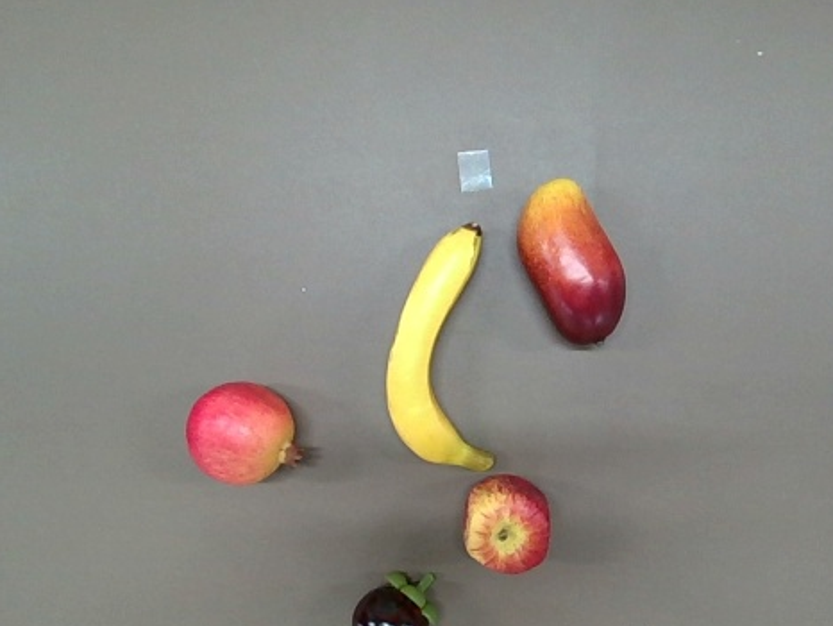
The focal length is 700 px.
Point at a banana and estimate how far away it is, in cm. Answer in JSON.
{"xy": [424, 351], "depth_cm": 51.5}
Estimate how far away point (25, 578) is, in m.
0.592
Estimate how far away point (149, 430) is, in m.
0.569
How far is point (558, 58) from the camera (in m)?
0.518
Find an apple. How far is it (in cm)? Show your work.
Pixel: (508, 521)
Edges: (507, 474), (507, 573)
Apparent size = 573 − 474 = 99 px
True size ≈ 7.3 cm
Distance from the camera = focal length × true size / apparent size = 700 × 7.3 / 99 = 51.6 cm
